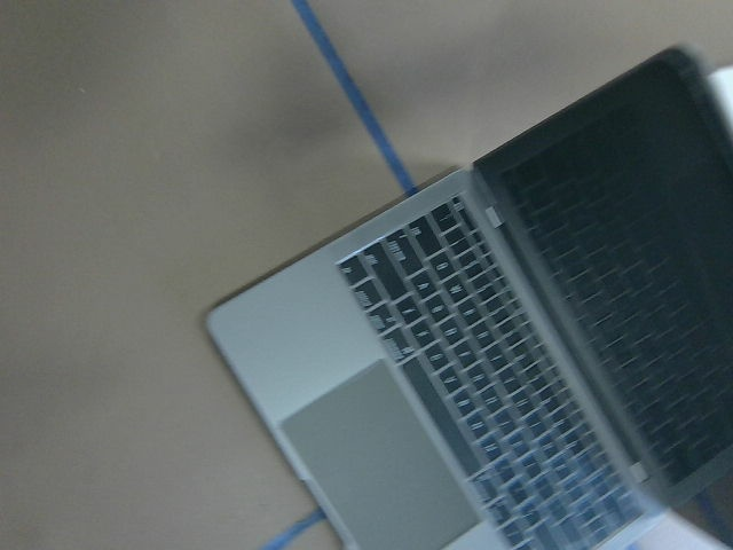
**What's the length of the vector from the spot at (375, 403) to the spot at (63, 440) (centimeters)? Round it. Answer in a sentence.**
Measured point to point, the spot at (375, 403) and the spot at (63, 440) are 20 centimeters apart.

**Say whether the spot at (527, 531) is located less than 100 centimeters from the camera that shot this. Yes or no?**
Yes

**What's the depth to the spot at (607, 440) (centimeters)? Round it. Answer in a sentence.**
The spot at (607, 440) sits 40 centimeters from the camera.

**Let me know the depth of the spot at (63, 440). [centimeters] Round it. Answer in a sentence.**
Seen from the camera, the spot at (63, 440) lies at a depth of 33 centimeters.

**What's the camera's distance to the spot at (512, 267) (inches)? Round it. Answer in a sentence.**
The depth of the spot at (512, 267) is 15 inches.

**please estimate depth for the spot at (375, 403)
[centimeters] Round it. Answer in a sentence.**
Looking through the camera, the spot at (375, 403) is about 37 centimeters away.

